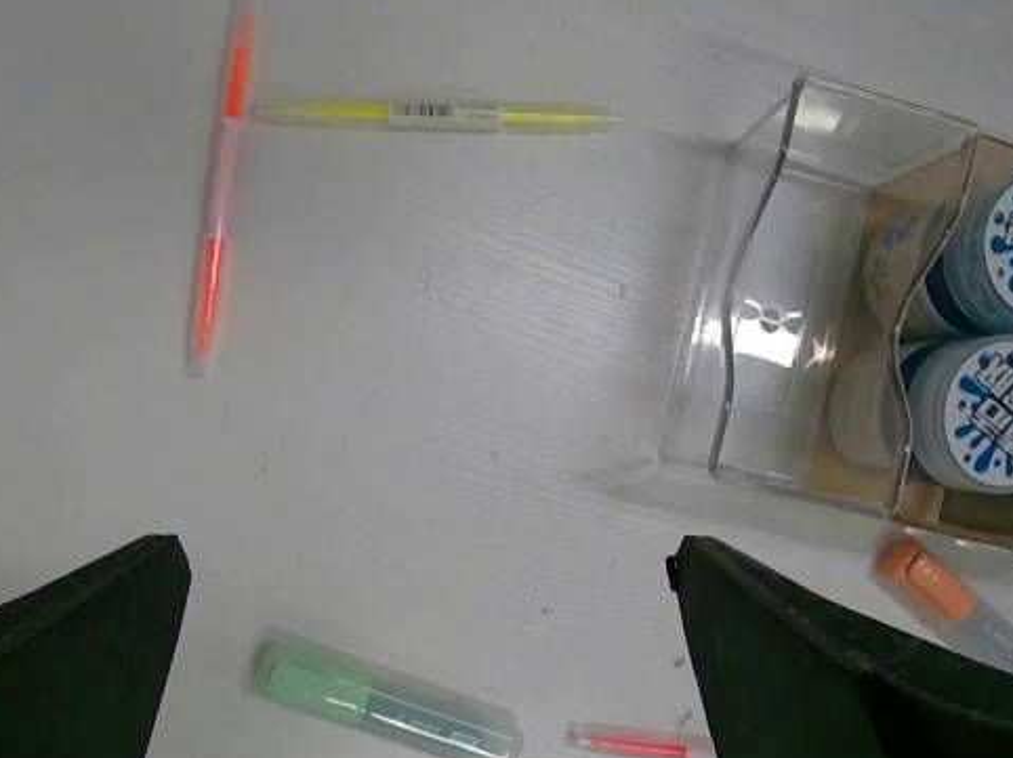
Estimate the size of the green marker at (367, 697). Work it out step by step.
Real span ≈ 12.2 cm
Opposite edges: (258, 660), (518, 749)
Span in the image = √((518 − 258)² + (749 − 660)²) = 275 px
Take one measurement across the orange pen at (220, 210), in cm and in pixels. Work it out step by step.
Real span ≈ 15.0 cm
Opposite edges: (199, 377), (246, 6)
Span in the image = √((246 − 199)² + (377 − 6)²) = 374 px
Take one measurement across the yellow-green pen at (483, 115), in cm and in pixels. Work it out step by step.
Real span ≈ 15.5 cm
Opposite edges: (253, 115), (614, 115)
Span in the image = 614 − 253 = 361 px
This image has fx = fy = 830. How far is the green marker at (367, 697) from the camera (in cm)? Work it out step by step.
Distance = focal length × real span / span in the image = 830 × 12.2 / 275 = 36.8 cm
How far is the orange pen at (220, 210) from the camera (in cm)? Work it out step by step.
Distance = focal length × real span / span in the image = 830 × 15.0 / 374 = 33.3 cm
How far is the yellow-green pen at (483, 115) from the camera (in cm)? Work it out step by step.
Distance = focal length × real span / span in the image = 830 × 15.5 / 361 = 35.6 cm
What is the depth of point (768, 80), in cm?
37.5
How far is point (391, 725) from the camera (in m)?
0.357
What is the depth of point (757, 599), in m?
0.111
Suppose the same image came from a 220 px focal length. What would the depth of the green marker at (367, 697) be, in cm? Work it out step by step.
Distance = focal length × real span / span in the image = 220 × 12.2 / 275 = 9.8 cm
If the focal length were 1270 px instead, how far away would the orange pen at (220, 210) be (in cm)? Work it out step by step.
Distance = focal length × real span / span in the image = 1270 × 15.0 / 374 = 50.9 cm
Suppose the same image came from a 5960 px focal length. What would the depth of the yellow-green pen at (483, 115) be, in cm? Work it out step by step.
Distance = focal length × real span / span in the image = 5960 × 15.5 / 361 = 255.9 cm
